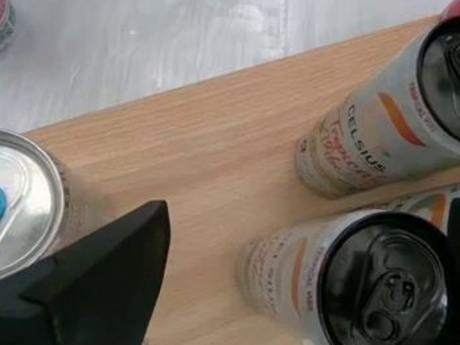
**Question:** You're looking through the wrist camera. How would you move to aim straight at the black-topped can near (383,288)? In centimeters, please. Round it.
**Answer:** 3 right; 4 down

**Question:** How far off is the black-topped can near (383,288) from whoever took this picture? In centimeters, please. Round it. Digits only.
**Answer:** 14

